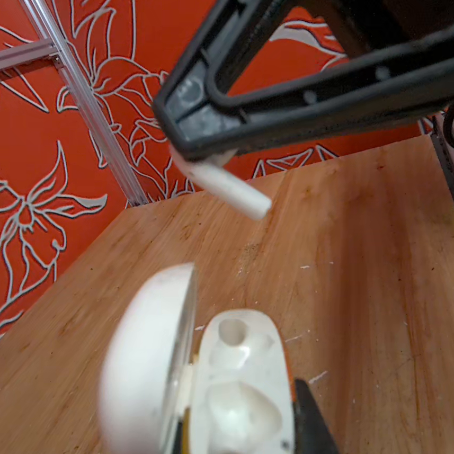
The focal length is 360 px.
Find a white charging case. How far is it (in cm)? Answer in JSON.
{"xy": [231, 390], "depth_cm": 6.9}
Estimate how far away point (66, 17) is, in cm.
81.0
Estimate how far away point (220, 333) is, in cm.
8.0
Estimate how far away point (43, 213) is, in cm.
74.6
